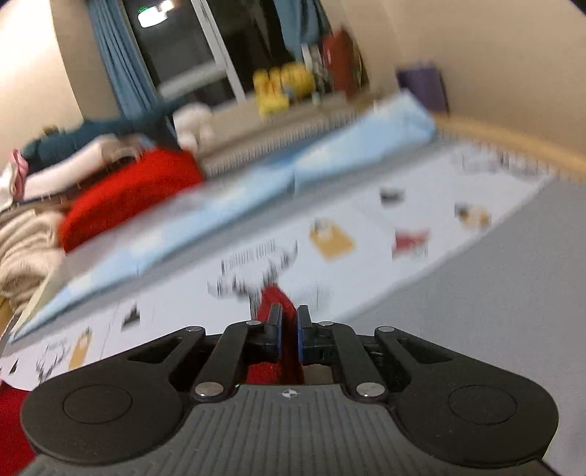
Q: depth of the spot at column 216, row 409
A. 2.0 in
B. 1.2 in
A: A.
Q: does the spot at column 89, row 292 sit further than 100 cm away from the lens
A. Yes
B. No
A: B.
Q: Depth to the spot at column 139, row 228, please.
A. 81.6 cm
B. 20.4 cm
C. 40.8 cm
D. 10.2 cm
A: A.
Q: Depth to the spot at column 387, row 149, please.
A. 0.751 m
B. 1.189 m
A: A.
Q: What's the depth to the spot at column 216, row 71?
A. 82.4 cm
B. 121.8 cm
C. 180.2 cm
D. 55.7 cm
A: C.
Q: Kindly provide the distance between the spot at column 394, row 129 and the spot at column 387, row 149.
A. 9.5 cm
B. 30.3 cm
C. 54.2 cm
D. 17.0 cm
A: A.
